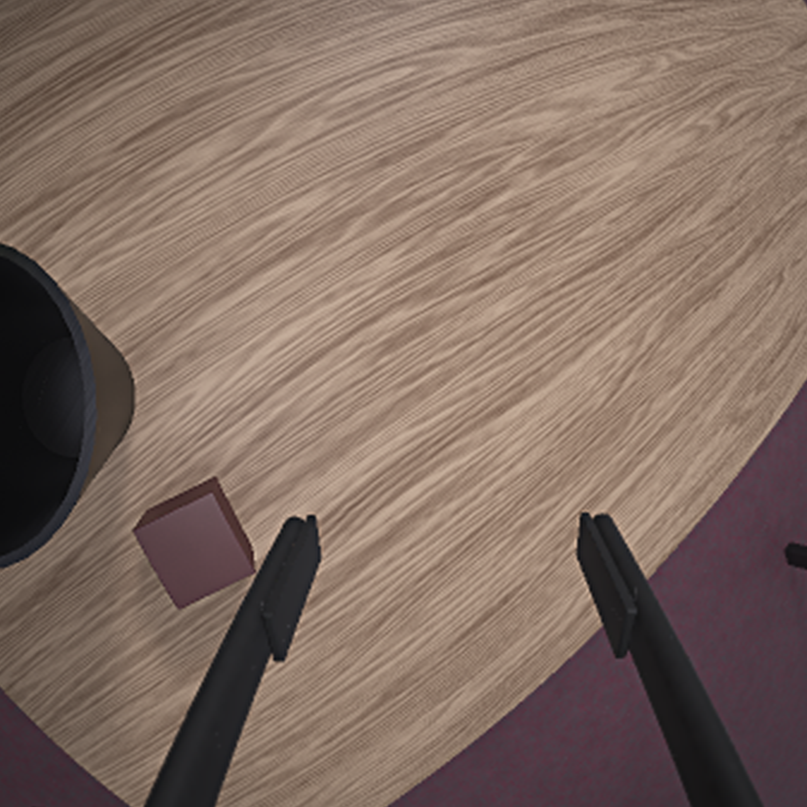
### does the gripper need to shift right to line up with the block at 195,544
No.

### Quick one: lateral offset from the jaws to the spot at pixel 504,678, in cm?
Just about 3.3 cm right.

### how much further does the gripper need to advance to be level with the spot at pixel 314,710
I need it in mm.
Approximately 74 mm.

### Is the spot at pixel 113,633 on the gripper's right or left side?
Left for the spot at pixel 113,633.

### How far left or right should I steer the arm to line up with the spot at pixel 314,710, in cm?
7.0 cm left.

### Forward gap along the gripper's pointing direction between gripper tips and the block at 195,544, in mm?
52 mm ahead.

